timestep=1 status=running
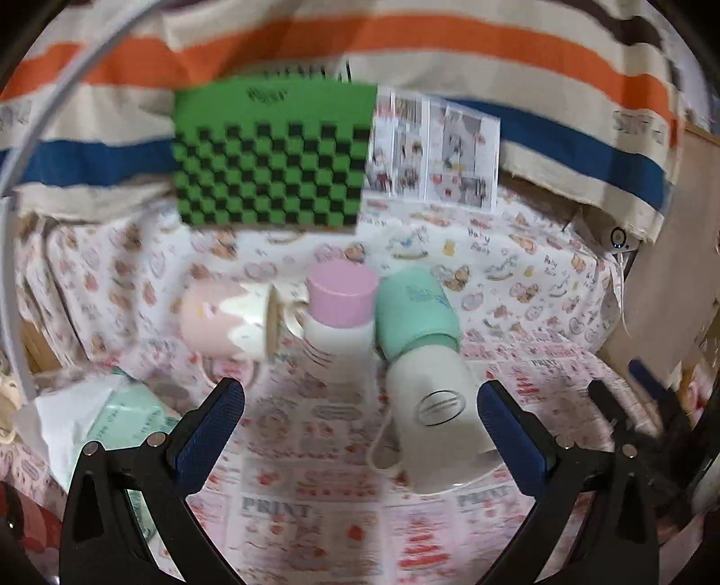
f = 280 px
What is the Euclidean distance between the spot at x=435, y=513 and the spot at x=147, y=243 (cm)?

39.4 cm or so.

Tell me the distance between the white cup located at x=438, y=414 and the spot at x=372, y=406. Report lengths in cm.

Around 9.7 cm.

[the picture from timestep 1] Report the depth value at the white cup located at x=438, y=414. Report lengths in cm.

Depth: 17.5 cm.

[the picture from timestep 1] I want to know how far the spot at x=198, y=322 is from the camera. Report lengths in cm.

Approximately 22.8 cm.

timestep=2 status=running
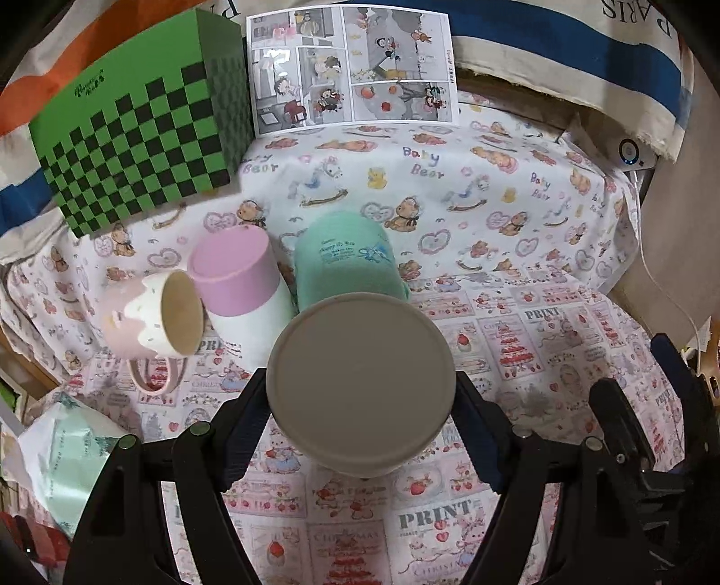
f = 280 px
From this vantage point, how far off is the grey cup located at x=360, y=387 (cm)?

Roughly 9.2 cm from the viewpoint.

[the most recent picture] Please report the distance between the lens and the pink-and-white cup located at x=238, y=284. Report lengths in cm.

Somewhere near 16.5 cm.

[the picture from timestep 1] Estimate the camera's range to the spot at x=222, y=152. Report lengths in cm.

It's roughly 18.7 cm from the lens.

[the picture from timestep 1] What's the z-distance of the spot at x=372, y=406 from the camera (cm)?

The camera is 25.9 cm from the spot at x=372, y=406.

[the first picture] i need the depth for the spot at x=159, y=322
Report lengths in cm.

It's roughly 28.6 cm from the lens.

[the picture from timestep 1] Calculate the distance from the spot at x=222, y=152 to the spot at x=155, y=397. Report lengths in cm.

approx 20.8 cm

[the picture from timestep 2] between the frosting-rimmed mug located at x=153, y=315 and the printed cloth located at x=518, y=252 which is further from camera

My answer is the printed cloth.

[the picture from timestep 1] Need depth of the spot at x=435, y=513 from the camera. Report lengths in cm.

Its depth is about 16.9 cm.

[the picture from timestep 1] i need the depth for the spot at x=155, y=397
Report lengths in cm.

Roughly 16.6 cm.

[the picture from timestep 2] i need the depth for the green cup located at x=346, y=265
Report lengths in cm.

Somewhere near 19.3 cm.

